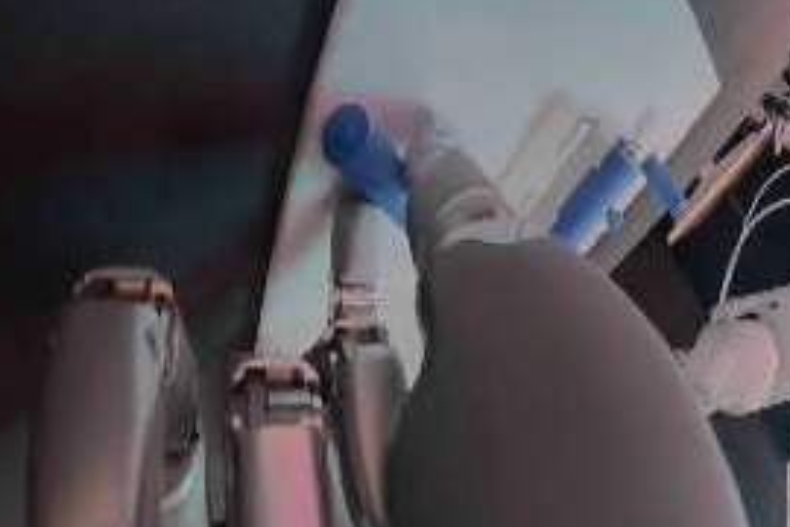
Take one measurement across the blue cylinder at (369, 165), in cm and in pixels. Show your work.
Physical size ≈ 1.6 cm
Edge pixels: (346, 183), (393, 148)
Size in pixels = sqrt((393 - 346)^2 + (183 - 148)^2) = 59 px
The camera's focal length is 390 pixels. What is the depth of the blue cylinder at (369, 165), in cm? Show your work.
Distance = focal length * physical size / size in pixels = 390 * 1.6 / 59 = 10.6 cm
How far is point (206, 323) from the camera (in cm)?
13.0
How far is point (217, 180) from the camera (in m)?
0.09
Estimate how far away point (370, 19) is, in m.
0.08
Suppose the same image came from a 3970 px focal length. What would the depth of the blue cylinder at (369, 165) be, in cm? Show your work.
Distance = focal length * physical size / size in pixels = 3970 * 1.6 / 59 = 107.7 cm
